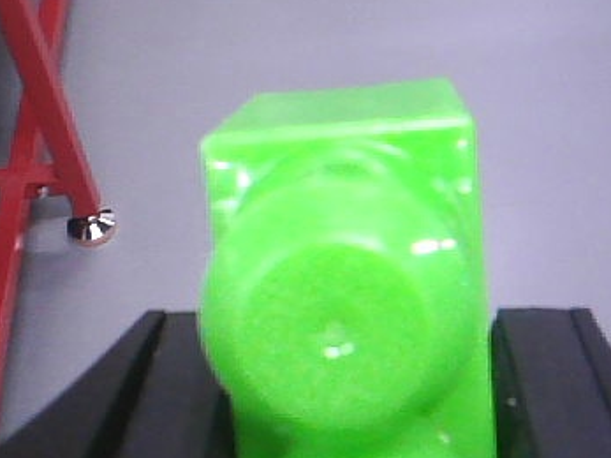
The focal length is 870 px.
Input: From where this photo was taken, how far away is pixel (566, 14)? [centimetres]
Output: 184.9 cm.
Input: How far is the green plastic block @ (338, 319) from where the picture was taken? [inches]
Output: 3.6 in.
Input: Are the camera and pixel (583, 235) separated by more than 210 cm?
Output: No.
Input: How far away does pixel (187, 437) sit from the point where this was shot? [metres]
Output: 0.098 m.
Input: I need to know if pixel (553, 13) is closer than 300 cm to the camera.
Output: Yes.
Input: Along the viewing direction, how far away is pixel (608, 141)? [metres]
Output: 1.625 m.
